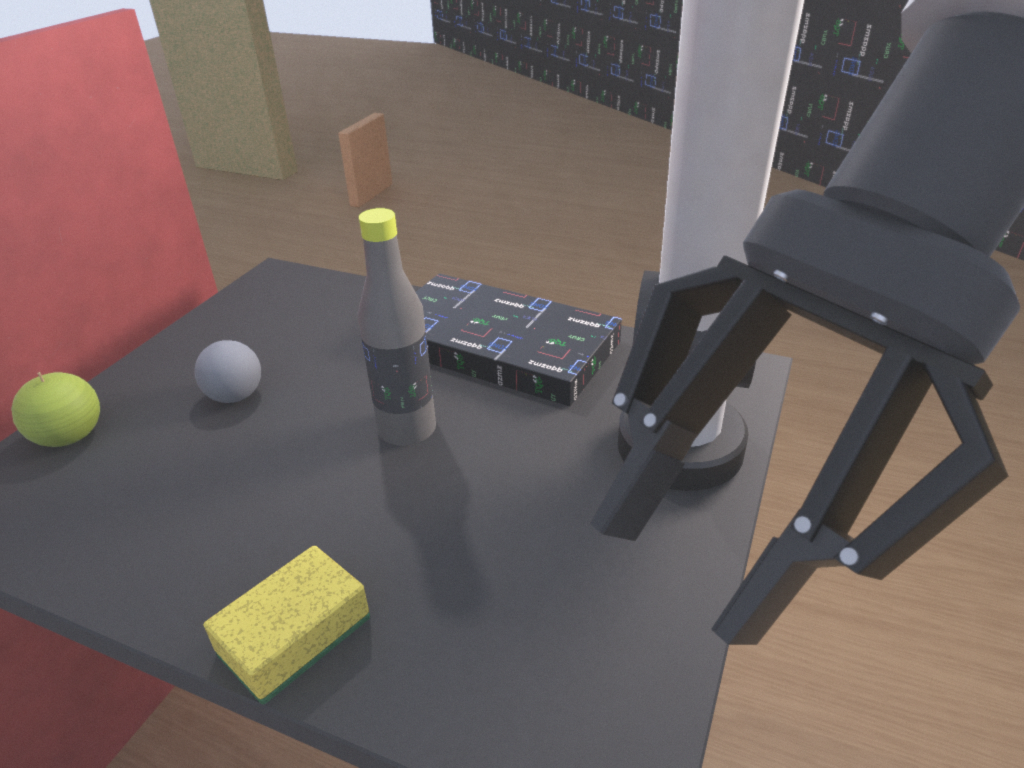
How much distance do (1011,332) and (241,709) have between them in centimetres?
227.6

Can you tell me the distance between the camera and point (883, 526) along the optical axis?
206 mm

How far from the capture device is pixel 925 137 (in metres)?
0.214

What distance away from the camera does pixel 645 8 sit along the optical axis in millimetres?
3469

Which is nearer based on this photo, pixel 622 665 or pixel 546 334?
pixel 622 665

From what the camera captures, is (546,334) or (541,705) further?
(546,334)

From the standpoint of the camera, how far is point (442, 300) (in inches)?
36.05

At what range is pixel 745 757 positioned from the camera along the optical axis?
46.50 inches

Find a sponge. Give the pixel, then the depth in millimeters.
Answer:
(288,622), 541 millimeters

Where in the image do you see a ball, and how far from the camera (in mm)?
(227, 371), 775 mm

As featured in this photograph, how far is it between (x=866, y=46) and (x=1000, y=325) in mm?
2926

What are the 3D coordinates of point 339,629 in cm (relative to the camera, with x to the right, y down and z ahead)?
(-12.9, 18.3, 56.3)

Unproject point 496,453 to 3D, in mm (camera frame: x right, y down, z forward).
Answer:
(-15, 68, 739)

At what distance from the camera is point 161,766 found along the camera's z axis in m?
1.195

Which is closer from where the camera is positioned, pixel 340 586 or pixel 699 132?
pixel 699 132

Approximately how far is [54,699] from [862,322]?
122.7 cm

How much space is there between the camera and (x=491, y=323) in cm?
87.0

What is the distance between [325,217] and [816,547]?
2.874 meters

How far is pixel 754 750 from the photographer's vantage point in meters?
1.190
